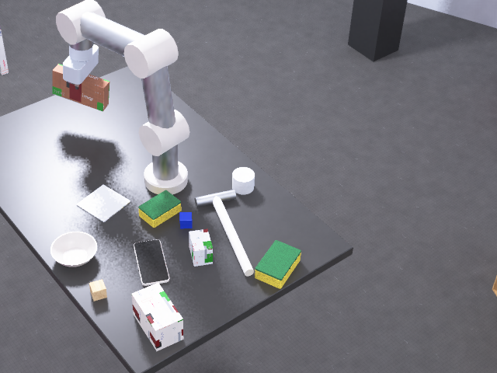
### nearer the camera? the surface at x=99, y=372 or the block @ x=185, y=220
the block @ x=185, y=220

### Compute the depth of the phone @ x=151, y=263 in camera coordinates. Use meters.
2.20 m

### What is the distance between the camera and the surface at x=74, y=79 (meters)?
2.42 m

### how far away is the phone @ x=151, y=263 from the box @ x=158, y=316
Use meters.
0.24 m

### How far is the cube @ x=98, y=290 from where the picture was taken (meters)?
2.10 m

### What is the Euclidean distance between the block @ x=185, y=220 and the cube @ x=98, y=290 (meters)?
0.32 m

